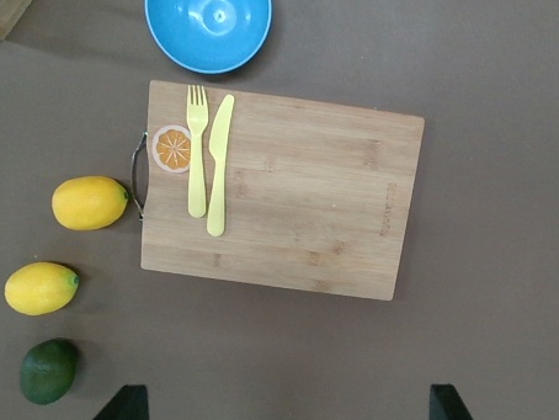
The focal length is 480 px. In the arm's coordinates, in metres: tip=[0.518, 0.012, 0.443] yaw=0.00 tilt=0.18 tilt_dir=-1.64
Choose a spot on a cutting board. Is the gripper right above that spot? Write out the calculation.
Cutting board: at (320, 173)
Spot straight below the gripper: (315, 171)
Gap right in the image ≈ 0.005 m
Gap up in the image ≈ -0.002 m
Image right, in the arm's axes = (cos(yaw), sin(yaw)) = (cos(0.00), sin(0.00)) = (1.000, 0.000)
Image up, in the arm's axes = (-sin(yaw), cos(yaw)) = (0.000, 1.000)
Move = gap right × image right + gap up × image up = 0.005 × (1.000, 0.000) + (-0.002) × (0.000, 1.000) = (0.005, -0.002) m
Target = tip + move = (0.518, 0.012) + (0.005, -0.002) = (0.523, 0.010) m
Distance to move = √(0.005² + (-0.002)²) = 0.005 m
Lined up (within 0.02 m)? 0.005 < 0.02, so yes
